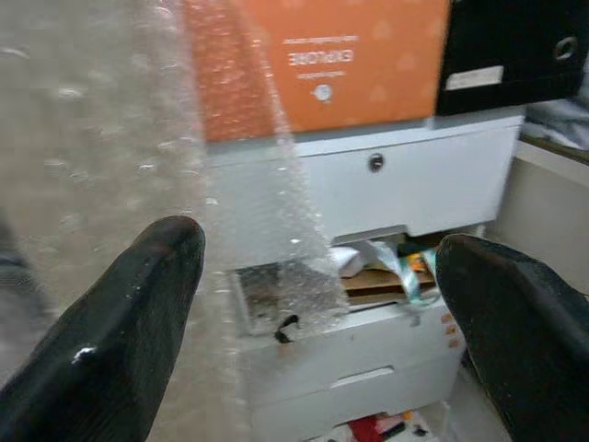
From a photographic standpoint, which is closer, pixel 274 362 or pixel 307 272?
pixel 307 272

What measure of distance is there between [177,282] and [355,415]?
29.39 inches

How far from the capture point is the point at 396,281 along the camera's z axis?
1.853 feet

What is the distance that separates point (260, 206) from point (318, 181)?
78 mm

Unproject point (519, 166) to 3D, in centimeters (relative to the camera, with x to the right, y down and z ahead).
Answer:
(31.6, -7.8, 53.1)

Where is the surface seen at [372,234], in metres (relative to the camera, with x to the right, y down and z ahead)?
(0.104, 0.019, 0.520)

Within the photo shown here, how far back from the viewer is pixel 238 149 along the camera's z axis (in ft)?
1.262

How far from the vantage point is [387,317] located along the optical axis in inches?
23.13

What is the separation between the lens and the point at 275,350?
0.553 metres

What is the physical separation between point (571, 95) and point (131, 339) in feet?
1.948

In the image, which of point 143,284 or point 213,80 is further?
point 213,80

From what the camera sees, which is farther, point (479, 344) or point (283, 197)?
point (283, 197)

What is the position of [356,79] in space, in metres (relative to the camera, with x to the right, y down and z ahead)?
(0.063, -0.149, 0.396)

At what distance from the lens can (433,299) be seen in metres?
0.589

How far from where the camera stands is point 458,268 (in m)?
0.092

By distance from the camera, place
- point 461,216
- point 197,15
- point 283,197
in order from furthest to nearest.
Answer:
1. point 461,216
2. point 283,197
3. point 197,15

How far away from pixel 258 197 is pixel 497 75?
0.314 meters

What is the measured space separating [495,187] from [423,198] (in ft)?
0.387

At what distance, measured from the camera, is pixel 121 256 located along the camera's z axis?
0.244 ft

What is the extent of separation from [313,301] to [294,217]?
0.128m

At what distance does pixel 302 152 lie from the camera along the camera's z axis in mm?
422

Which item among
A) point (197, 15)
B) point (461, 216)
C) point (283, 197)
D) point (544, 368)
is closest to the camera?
point (544, 368)

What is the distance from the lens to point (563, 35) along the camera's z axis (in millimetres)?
430
